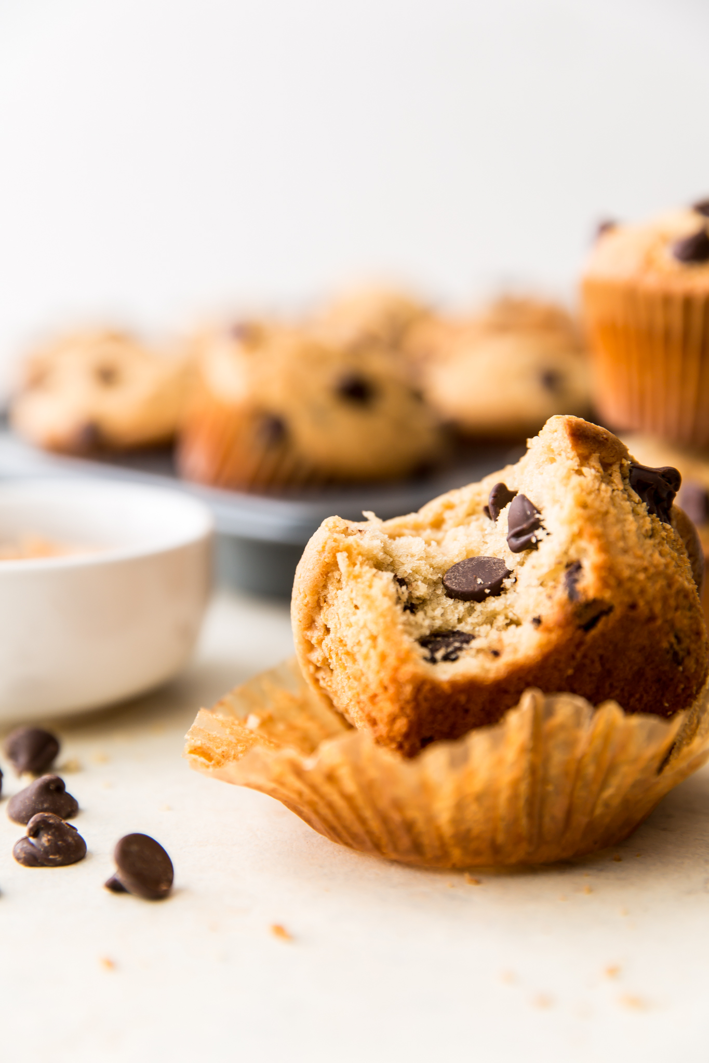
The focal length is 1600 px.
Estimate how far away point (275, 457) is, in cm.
42.2
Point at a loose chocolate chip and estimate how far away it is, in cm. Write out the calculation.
Location: (49, 843)
Edges: (15, 845), (84, 841)
Size in pixels = sqrt((84 - 15)^2 + (845 - 841)^2) = 69 px
Actual size ≈ 1.2 cm
Depth = focal length * actual size / size in pixels = 1600 * 1.2 / 69 = 27.8 cm
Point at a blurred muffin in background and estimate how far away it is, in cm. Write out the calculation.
Location: (302, 410)
Edges: (191, 404), (436, 421)
Size in pixels = sqrt((436 - 191)^2 + (421 - 404)^2) = 246 px
Actual size ≈ 6.6 cm
Depth = focal length * actual size / size in pixels = 1600 * 6.6 / 246 = 42.9 cm
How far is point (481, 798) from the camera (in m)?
0.253
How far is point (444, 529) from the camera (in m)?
0.279
